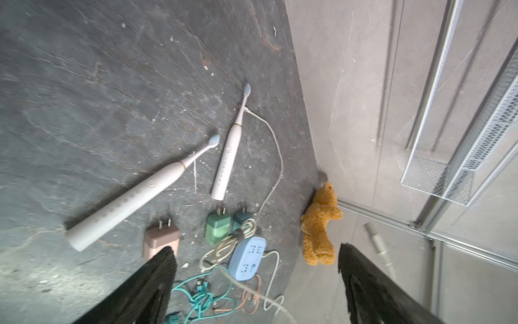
lateral move to align with the white electric toothbrush at 81,235 ... left by 0.18 m
lateral correction for the pale blue power strip ... left
